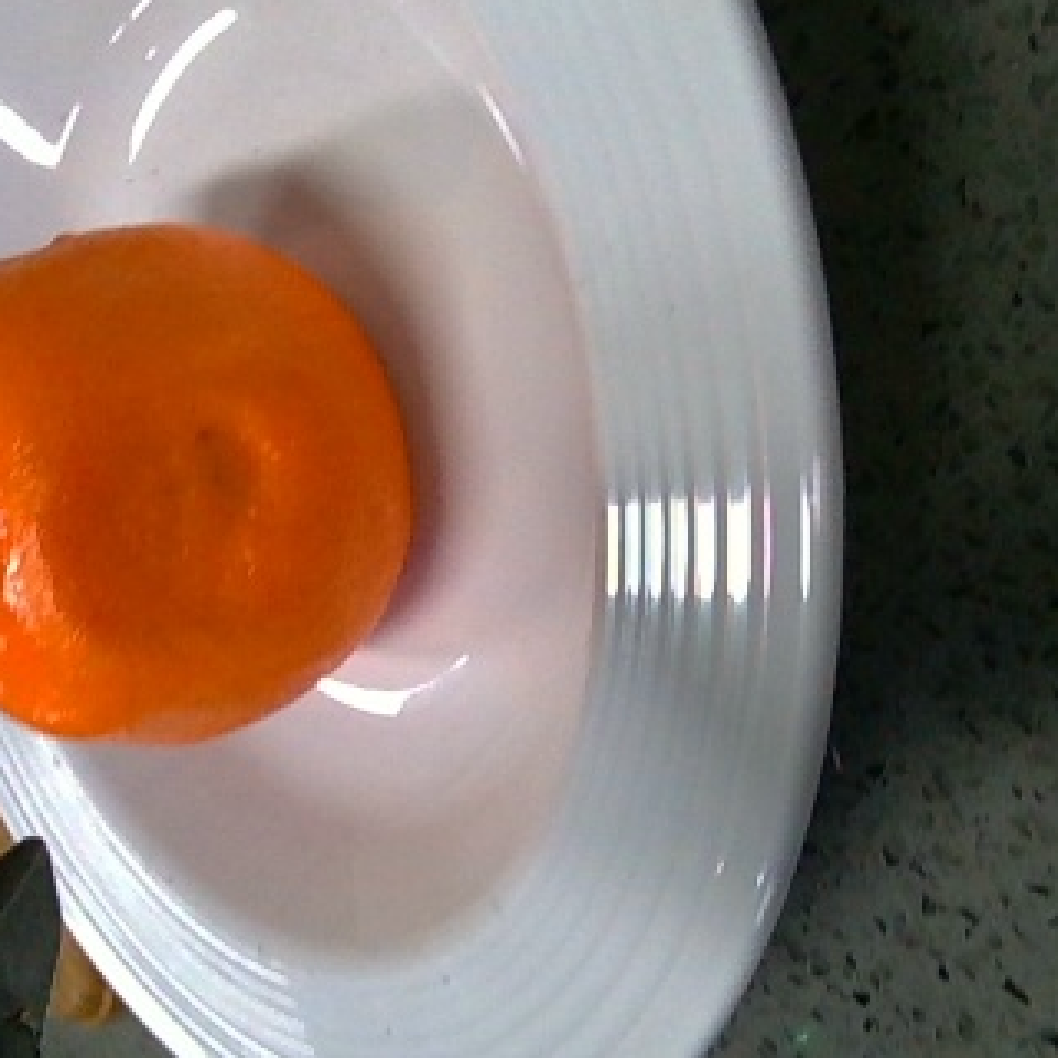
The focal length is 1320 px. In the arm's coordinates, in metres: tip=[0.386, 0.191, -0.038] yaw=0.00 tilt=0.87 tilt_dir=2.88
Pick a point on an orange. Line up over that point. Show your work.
Orange: pixel (157, 477)
Where the gripper would land: (775, 771)
Error right in the image ≈ -0.079 m
Error up in the image ≈ 0.013 m
Image right, in the arm's axes = (cos(yaw), sin(yaw)) = (cos(0.00), sin(0.00)) = (1.000, 0.000)
Image up, in the arm's axes = (-sin(yaw), cos(yaw)) = (0.000, 1.000)
Move = error right × image right + error up × image up = -0.079 × (1.000, 0.000) + 0.013 × (0.000, 1.000) = (-0.079, 0.013) m
Goal = tip + move = (0.386, 0.191) + (-0.079, 0.013) = (0.307, 0.204) m
Length of the move = √((-0.079)² + 0.013²) = 0.080 m
Lined up before moving (within 0.02 m)? 0.080 ≥ 0.02, so no
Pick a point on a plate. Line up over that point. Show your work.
Plate: pixel (725, 567)
Where the gripper would land: (775, 771)
Error right in the image ≈ -0.008 m
Error up in the image ≈ 0.017 m
Image right, in the arm's axes = (cos(yaw), sin(yaw)) = (cos(0.00), sin(0.00)) = (1.000, 0.000)
Image up, in the arm's axes = (-sin(yaw), cos(yaw)) = (0.000, 1.000)
Move = error right × image right + error up × image up = -0.008 × (1.000, 0.000) + 0.017 × (0.000, 1.000) = (-0.008, 0.017) m
Goal = tip + move = (0.386, 0.191) + (-0.008, 0.017) = (0.378, 0.208) m
Length of the move = √((-0.008)² + 0.017²) = 0.019 m
Lined up before moving (within 0.02 m)? 0.019 < 0.02, so yes
